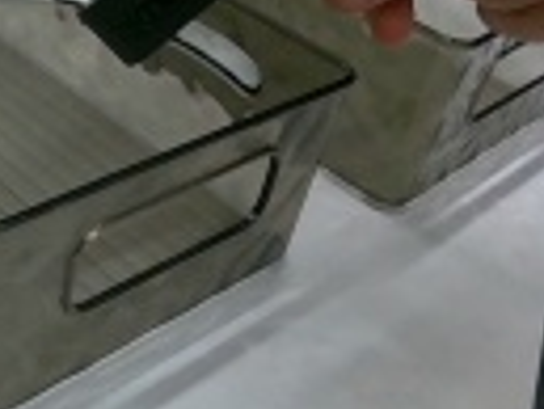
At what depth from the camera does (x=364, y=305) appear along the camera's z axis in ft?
1.098

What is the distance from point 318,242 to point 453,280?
52 mm

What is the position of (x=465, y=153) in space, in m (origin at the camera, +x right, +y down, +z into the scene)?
(0.081, -0.021, 0.417)

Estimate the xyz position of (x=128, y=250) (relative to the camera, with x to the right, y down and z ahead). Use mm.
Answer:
(-51, 16, 321)

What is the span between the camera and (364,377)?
306 millimetres

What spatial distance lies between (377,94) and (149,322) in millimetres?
137

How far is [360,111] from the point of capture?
0.376 m

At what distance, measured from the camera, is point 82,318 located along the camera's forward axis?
0.255 metres

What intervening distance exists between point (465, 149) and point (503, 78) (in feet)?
0.114

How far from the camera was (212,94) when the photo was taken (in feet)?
1.132

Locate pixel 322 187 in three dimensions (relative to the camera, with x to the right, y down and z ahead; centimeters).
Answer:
(1.9, -0.6, 38.9)

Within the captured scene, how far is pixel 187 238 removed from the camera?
33.5 cm

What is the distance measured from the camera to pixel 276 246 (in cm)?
33.1

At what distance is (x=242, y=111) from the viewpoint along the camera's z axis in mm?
337

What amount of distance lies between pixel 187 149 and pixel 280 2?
0.151 metres

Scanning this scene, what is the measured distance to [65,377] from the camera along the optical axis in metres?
0.267
